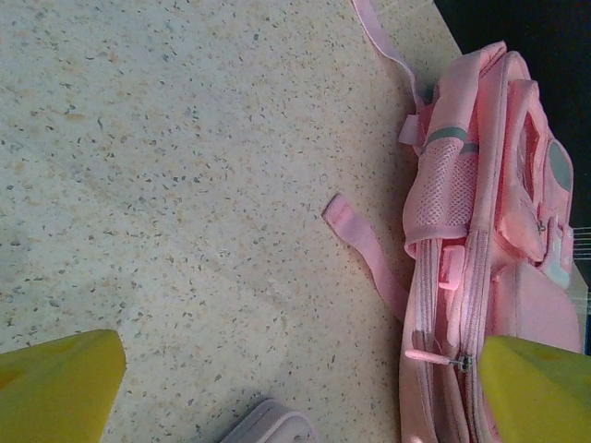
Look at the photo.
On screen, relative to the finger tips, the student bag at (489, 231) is higher.
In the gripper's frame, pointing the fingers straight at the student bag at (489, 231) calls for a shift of 5.7 inches right and 2.4 inches down.
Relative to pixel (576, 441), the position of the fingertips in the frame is higher.
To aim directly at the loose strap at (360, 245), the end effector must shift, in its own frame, down.
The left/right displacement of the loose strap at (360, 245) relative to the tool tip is 1.9 inches right.
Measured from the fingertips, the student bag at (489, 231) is 9.4 inches away.
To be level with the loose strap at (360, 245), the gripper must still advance 7.2 inches.
